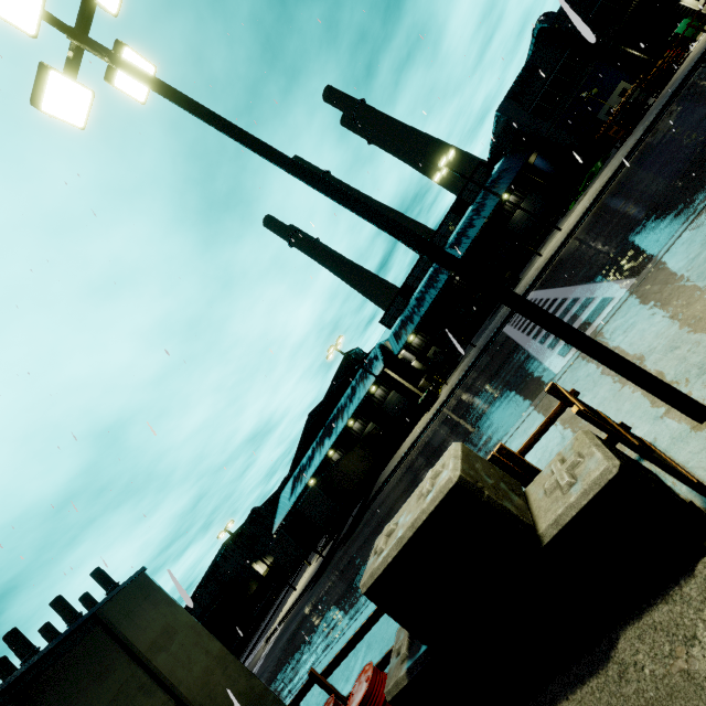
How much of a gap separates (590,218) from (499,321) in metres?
7.86

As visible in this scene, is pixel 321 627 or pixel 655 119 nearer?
pixel 321 627

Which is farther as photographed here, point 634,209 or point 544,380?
point 634,209

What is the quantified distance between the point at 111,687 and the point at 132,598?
1238 millimetres

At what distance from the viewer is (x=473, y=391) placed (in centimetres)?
1820

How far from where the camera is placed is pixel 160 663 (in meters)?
5.95

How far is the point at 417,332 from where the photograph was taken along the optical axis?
145ft

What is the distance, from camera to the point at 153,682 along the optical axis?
588cm

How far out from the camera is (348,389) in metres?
41.2

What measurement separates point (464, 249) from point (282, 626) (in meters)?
38.1

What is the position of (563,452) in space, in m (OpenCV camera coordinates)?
(2.41, 1.15, 4.05)

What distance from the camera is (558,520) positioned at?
3.41 m

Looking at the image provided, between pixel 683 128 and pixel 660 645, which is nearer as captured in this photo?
pixel 660 645

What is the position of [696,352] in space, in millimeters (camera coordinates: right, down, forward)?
(4331, -7, 4449)

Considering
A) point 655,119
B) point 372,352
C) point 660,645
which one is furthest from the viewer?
point 372,352

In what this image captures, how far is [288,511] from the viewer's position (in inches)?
1535

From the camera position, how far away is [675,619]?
2904mm

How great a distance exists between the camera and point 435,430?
21.5 meters

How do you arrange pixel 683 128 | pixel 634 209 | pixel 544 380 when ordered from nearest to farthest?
pixel 544 380, pixel 634 209, pixel 683 128

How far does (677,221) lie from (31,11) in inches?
495

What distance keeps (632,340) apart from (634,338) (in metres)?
0.05

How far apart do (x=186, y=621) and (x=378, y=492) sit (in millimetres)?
21631

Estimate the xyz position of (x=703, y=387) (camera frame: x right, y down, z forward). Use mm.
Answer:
(3955, 392, 3986)
